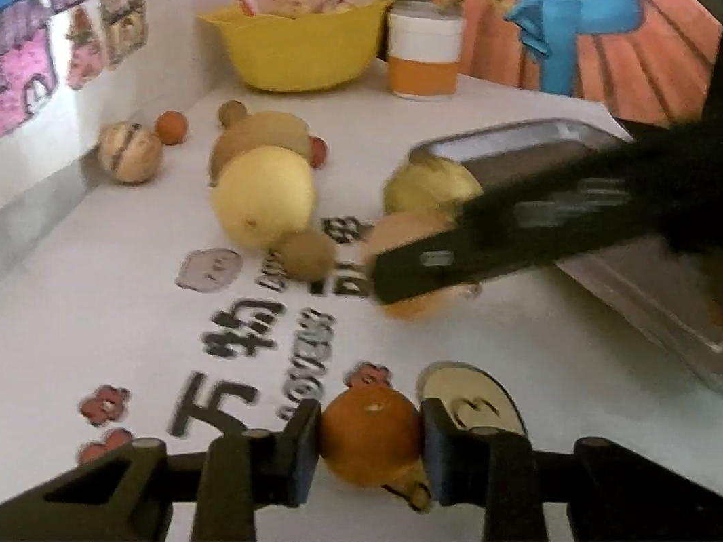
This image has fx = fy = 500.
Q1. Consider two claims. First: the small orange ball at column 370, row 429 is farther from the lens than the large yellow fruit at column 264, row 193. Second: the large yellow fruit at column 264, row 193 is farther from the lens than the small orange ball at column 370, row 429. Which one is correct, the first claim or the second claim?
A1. The second claim

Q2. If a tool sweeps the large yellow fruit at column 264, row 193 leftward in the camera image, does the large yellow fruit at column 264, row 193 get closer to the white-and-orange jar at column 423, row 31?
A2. No

